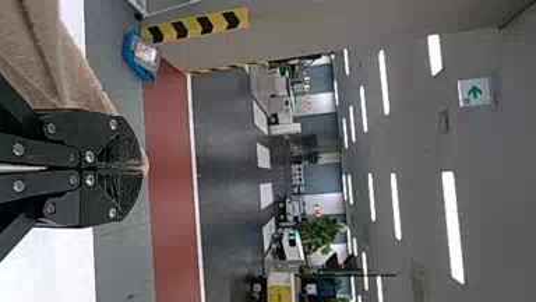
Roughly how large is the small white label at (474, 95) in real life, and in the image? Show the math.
True size ≈ 22.3 cm
Edge pixels: (473, 78), (476, 105)
Apparent size = √((476 - 473)² + (105 - 78)²) = 27 px
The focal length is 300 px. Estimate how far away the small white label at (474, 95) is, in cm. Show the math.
Depth = focal length × true size / apparent size = 300 × 22.3 / 27 = 247.8 cm
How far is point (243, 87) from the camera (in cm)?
597.8
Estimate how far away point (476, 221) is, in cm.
297.1
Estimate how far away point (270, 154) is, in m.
8.843
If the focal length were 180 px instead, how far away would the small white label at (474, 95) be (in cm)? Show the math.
Depth = focal length × true size / apparent size = 180 × 22.3 / 27 = 148.7 cm
